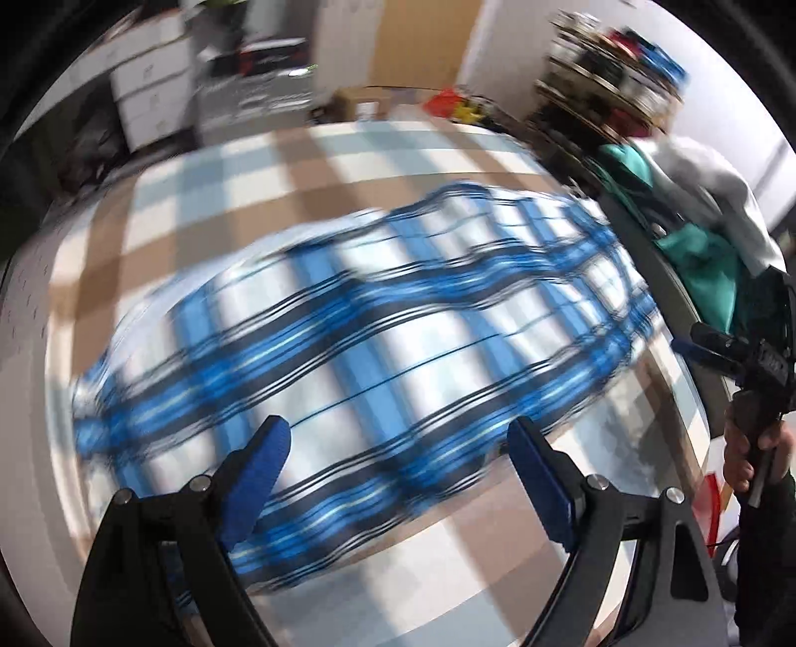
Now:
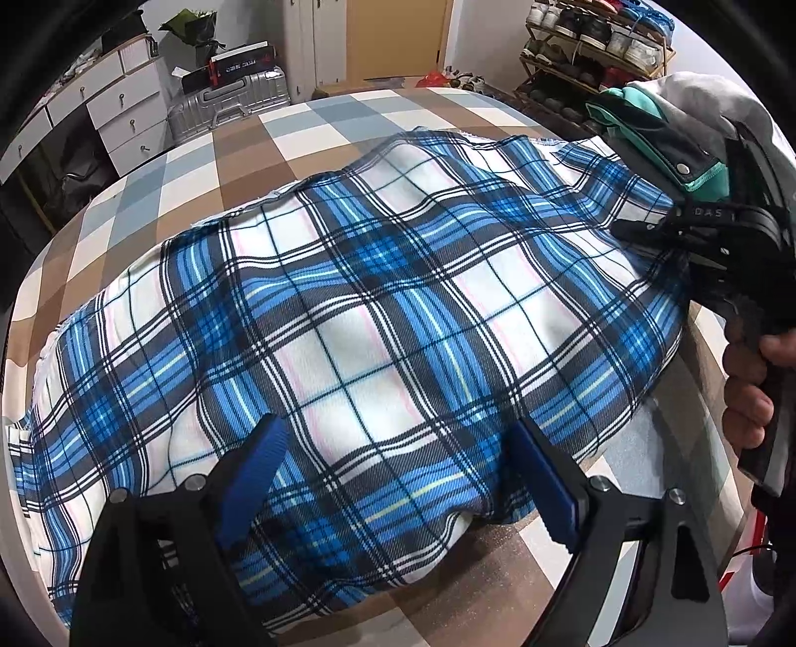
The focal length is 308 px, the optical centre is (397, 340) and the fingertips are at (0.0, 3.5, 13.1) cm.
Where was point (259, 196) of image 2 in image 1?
[338, 216]
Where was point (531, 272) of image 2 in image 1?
[536, 308]
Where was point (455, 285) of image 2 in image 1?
[489, 313]
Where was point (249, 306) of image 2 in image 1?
[363, 302]
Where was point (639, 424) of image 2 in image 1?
[595, 413]
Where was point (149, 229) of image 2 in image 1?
[218, 220]
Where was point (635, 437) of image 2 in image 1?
[592, 422]
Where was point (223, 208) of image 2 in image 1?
[295, 218]
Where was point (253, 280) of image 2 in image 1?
[365, 286]
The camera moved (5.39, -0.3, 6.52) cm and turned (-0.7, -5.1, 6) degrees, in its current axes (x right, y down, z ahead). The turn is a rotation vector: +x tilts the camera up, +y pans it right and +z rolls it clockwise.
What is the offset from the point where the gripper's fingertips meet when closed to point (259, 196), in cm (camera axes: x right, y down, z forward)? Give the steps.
Match in image 1: (338, 216)
Lens distortion: too large to triangulate
Depth by eye ≈ 20.5 cm
Right of the camera ≈ -10.8 cm
Down from the camera ≈ -11.3 cm
From the fingertips = (right, down, depth) − fingertips = (-10.8, -11.3, 20.5) − (0.0, 3.5, 13.1) = (-10.8, -14.8, 7.4) cm
Between the fingers? no
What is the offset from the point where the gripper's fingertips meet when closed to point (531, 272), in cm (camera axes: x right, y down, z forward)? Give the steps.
Match in image 1: (536, 308)
Lens distortion: too large to triangulate
Depth by eye ≈ 13.6 cm
Right of the camera ≈ 6.5 cm
Down from the camera ≈ -3.3 cm
From the fingertips = (right, down, depth) − fingertips = (6.5, -3.3, 13.6) − (0.0, 3.5, 13.1) = (6.5, -6.8, 0.5) cm
Between the fingers? no
